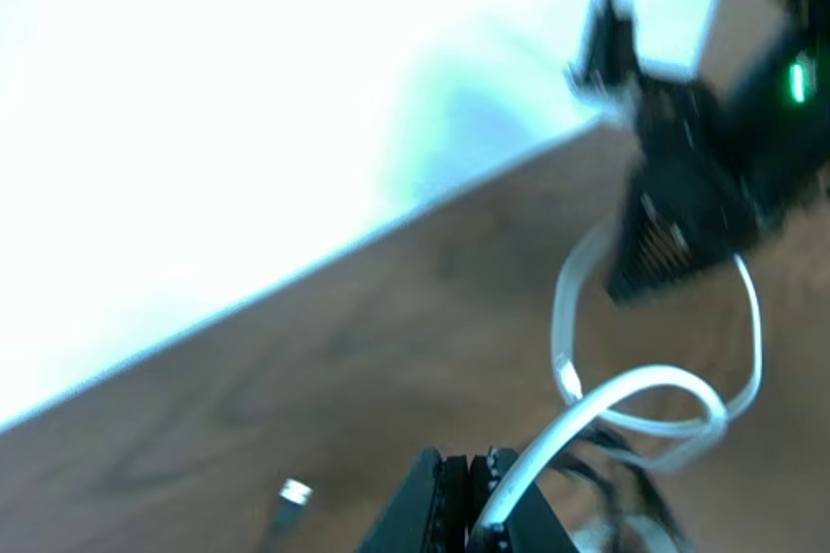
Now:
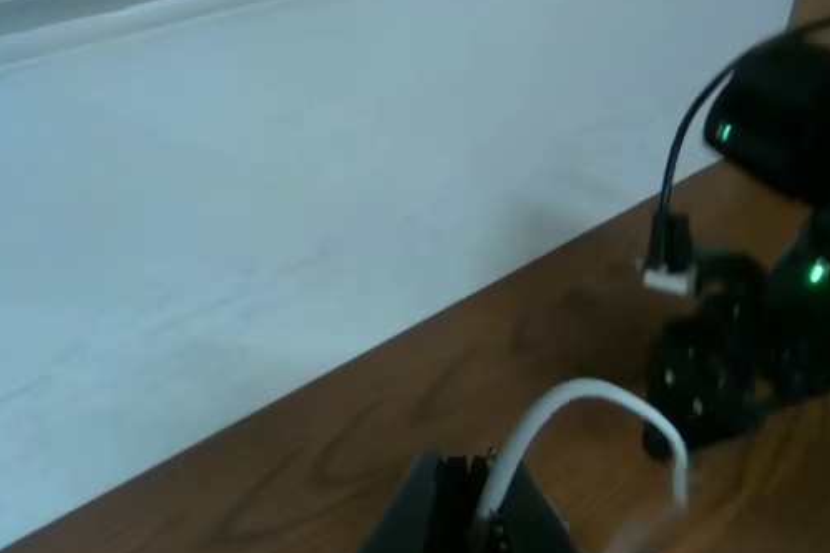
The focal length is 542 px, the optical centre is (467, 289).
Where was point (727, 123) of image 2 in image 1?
moved
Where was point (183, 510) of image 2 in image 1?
[70, 456]
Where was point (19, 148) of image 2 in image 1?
out of view
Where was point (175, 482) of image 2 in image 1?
[59, 426]
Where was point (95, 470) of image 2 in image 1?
out of view
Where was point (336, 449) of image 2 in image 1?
[244, 385]
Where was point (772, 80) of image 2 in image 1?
moved
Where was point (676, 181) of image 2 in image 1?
hidden
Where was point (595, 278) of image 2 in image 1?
[522, 207]
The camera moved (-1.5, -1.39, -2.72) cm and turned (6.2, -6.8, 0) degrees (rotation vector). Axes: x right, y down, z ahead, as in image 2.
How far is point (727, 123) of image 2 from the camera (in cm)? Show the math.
In image 1: it moved, so can't triangulate
Estimated depth ≈ 29.6 cm
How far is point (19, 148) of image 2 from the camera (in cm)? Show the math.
In image 1: out of view, so can't triangulate
Estimated depth ≈ 31.9 cm
